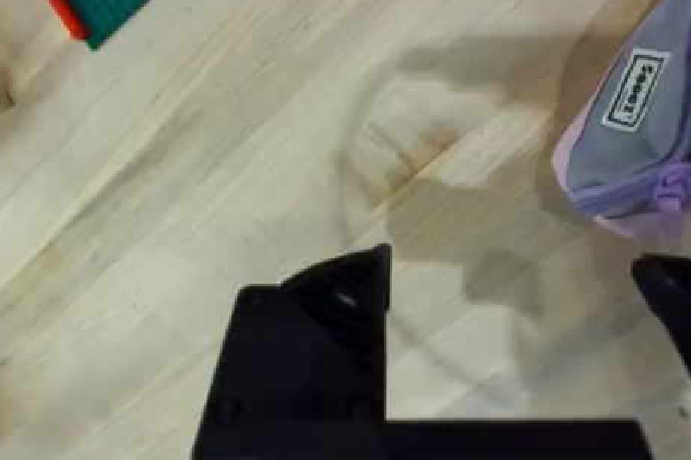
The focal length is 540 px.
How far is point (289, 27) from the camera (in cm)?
34.8
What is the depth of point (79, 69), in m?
0.386
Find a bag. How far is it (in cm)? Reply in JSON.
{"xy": [630, 180], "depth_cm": 25.3}
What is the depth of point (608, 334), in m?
0.341
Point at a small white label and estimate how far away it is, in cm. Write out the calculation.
Pixel: (627, 107)
Opposite edges: (618, 128), (653, 51)
Size in the image = √((653 − 618)² + (128 − 51)²) = 85 px
Physical size ≈ 4.0 cm
Depth = focal length × physical size ÷ size in the image = 540 × 4.0 ÷ 85 = 25.4 cm
